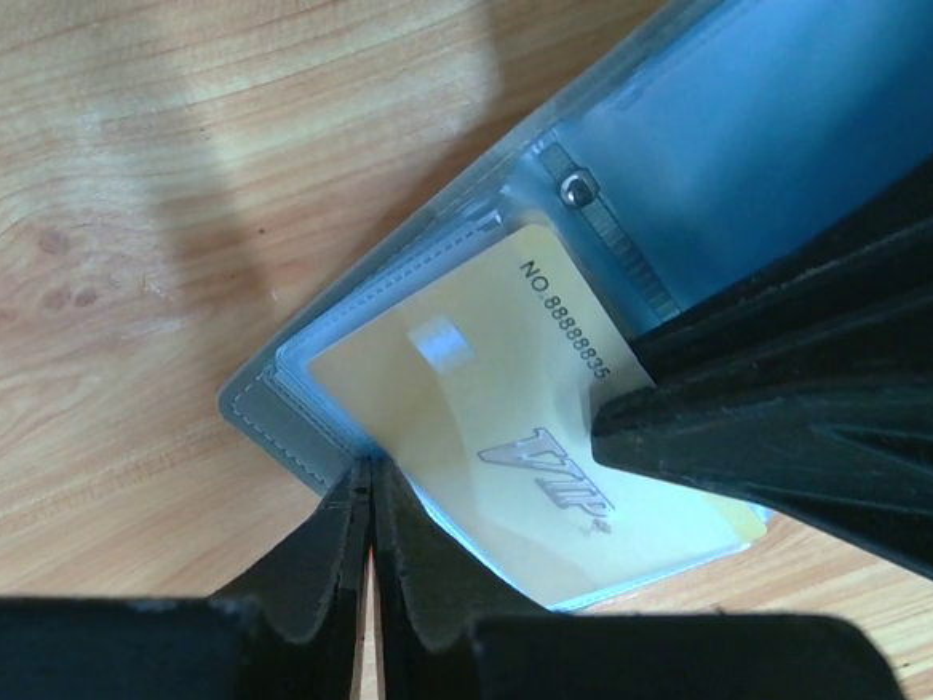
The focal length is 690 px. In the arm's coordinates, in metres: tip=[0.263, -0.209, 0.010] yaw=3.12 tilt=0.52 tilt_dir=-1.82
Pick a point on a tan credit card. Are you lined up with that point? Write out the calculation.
Tan credit card: pixel (470, 368)
Spot straight below the gripper: (367, 462)
Gap right in the image ≈ 0.016 m
Gap up in the image ≈ 0.029 m
Image right, in the arm's axes = (cos(yaw), sin(yaw)) = (cos(3.12), sin(3.12)) = (-1.000, 0.022)
Image up, in the arm's axes = (-sin(yaw), cos(yaw)) = (-0.022, -1.000)
Move = gap right × image right + gap up × image up = 0.016 × (-1.000, 0.022) + 0.029 × (-0.022, -1.000) = (-0.017, -0.029) m
Goal = tip + move = (0.263, -0.209) + (-0.017, -0.029) = (0.246, -0.238) m
Distance to move = √((-0.017)² + (-0.029)²) = 0.034 m
Lined up (within 0.02 m)? 0.034 ≥ 0.02, so no
